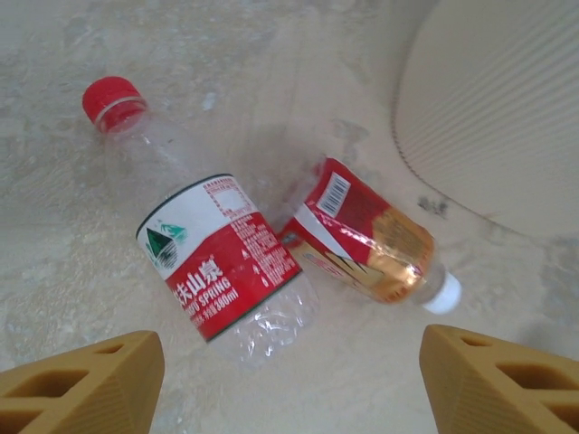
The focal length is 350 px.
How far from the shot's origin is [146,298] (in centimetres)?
21.0

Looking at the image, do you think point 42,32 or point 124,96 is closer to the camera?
point 124,96

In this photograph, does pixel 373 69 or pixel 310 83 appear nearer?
pixel 310 83

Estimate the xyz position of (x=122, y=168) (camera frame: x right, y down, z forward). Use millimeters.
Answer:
(-88, -25, 188)

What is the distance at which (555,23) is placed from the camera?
0.515 feet

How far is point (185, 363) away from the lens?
208 mm

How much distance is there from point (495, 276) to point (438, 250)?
0.060 metres

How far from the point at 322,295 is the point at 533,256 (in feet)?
0.694

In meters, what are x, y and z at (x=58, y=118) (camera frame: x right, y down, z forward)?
(-0.142, -0.060, 0.218)

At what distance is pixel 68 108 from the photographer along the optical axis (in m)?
0.222

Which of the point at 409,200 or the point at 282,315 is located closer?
the point at 282,315

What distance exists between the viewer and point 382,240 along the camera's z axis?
202 millimetres

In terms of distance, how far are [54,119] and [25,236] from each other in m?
0.074

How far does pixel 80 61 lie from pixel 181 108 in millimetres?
70

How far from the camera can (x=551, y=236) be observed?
329 millimetres

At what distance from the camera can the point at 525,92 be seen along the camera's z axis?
0.182 metres

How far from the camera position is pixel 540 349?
0.961 ft

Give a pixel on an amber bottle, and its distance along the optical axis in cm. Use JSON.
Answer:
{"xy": [374, 244], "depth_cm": 20.1}

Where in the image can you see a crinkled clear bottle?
[223,271]
